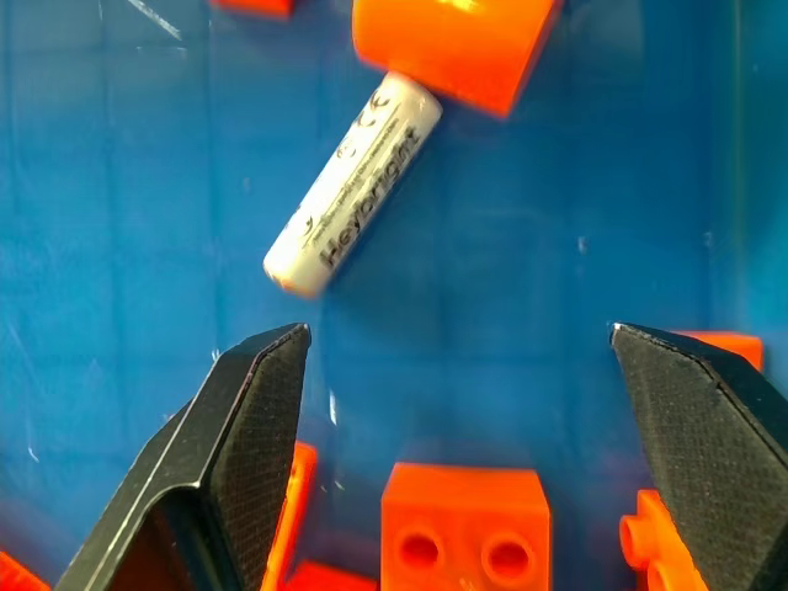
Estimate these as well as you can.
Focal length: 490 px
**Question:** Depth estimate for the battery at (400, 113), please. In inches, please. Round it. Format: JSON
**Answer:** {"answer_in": 4}

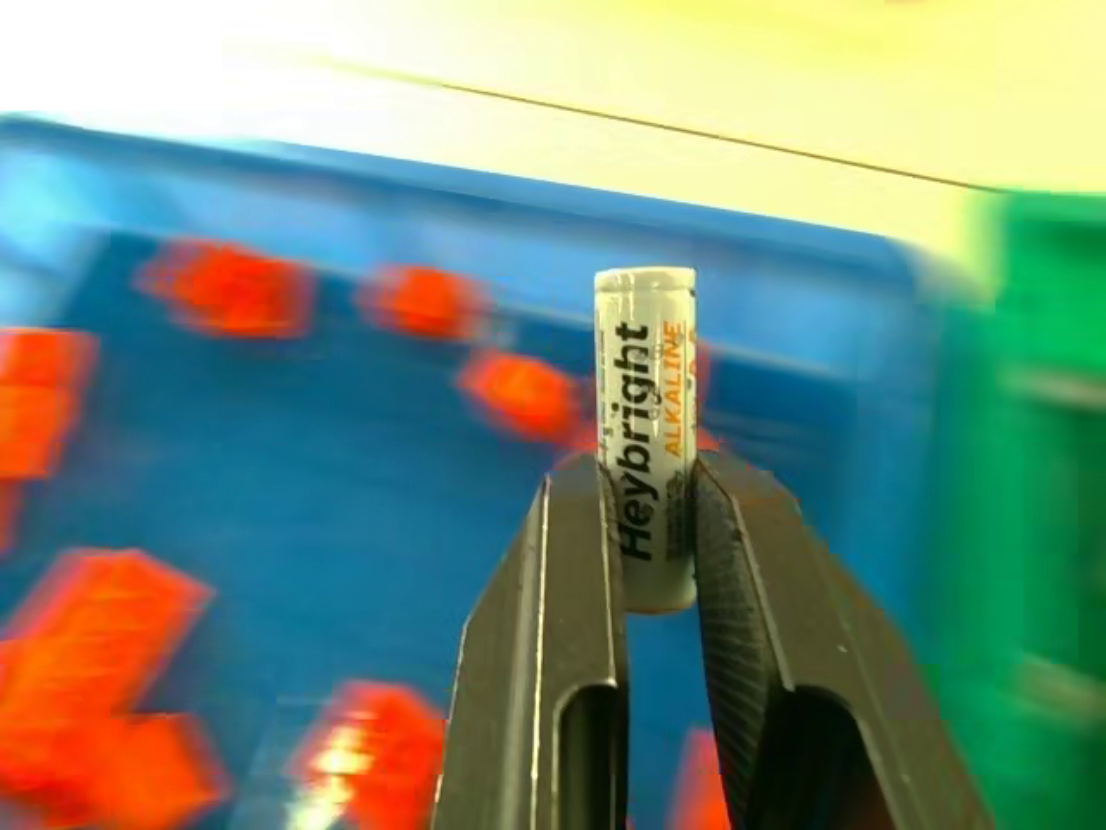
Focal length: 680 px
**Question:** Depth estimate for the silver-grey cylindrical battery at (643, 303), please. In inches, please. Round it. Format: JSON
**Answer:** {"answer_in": 3}

